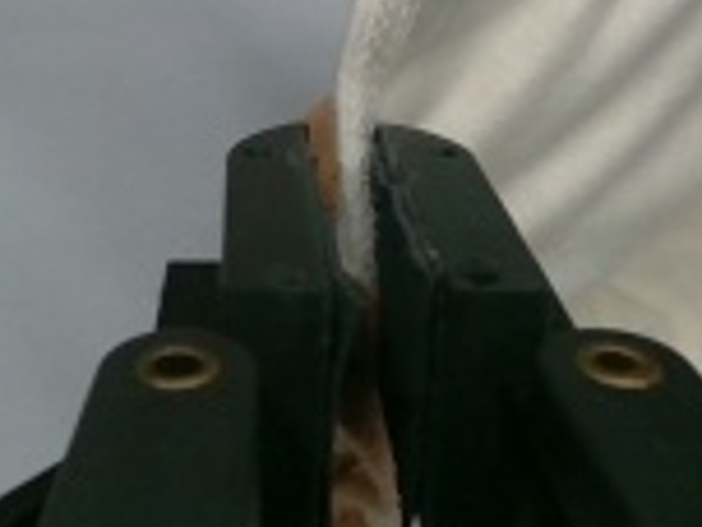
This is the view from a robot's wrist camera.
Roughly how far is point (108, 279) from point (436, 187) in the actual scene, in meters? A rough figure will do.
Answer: 0.13 meters
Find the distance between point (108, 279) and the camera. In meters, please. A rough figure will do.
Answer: 0.21 meters
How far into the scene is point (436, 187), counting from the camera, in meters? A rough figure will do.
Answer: 0.09 meters
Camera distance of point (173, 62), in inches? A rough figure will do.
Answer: 10 inches
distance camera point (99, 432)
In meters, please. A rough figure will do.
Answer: 0.06 meters
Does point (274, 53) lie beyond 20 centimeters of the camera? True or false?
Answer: True
